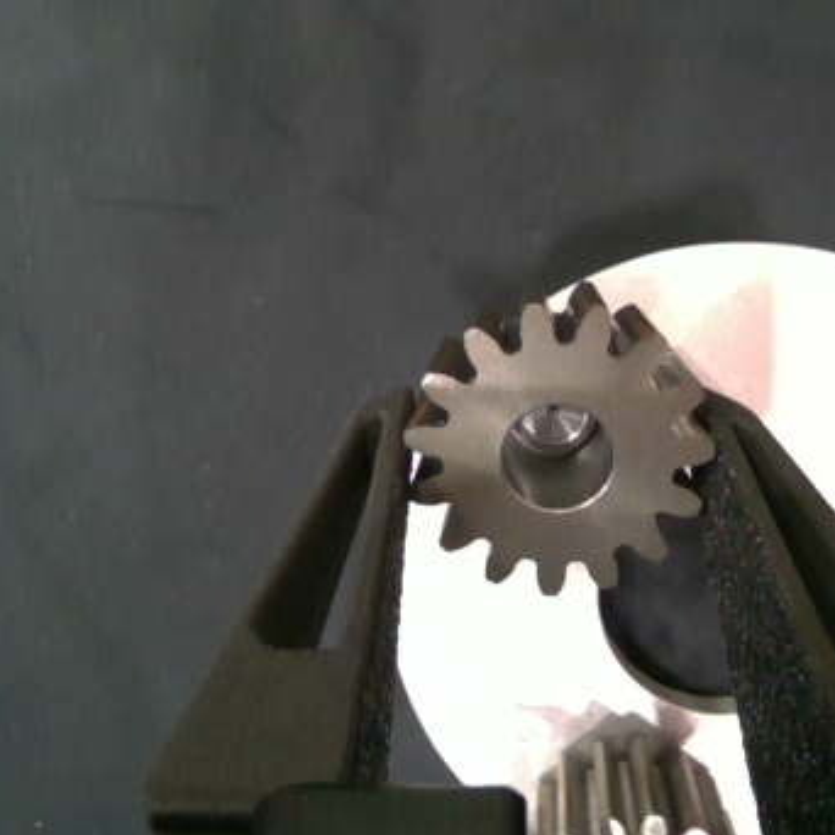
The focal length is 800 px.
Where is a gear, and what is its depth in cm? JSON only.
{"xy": [557, 438], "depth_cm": 12.2}
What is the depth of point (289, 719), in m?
0.070
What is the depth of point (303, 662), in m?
0.075
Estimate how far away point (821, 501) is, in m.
0.096
